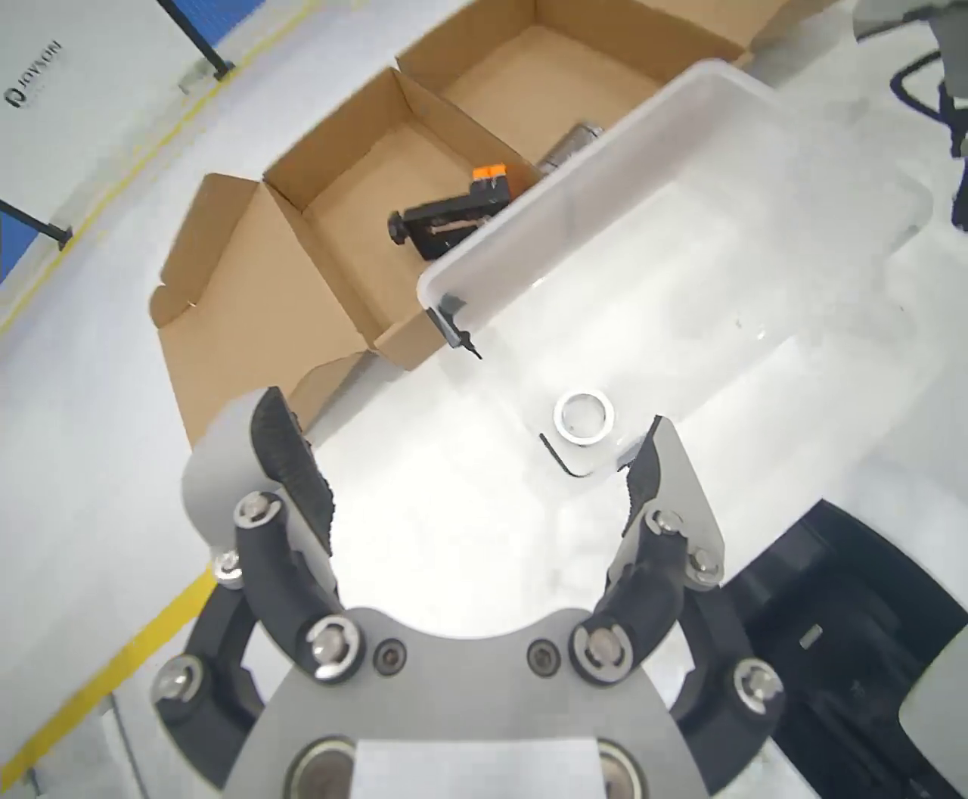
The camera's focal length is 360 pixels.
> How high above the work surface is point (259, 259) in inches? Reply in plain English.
Relative to the work surface, the height of point (259, 259) is 1.9 inches.
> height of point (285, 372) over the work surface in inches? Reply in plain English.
Relative to the work surface, the height of point (285, 372) is 1.4 inches.
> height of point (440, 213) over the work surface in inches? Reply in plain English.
Relative to the work surface, the height of point (440, 213) is 2.4 inches.
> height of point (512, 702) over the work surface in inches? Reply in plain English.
Relative to the work surface, the height of point (512, 702) is 10.3 inches.
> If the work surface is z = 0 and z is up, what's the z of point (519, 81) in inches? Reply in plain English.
Measured up from the work surface, point (519, 81) is at 0.0 inches.
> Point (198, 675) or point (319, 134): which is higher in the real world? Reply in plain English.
The one that's higher is point (198, 675).
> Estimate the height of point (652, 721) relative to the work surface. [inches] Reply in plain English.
Relative to the work surface, the height of point (652, 721) is 10.0 inches.
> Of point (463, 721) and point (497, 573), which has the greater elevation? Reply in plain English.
Of point (463, 721) and point (497, 573), point (463, 721) is higher.
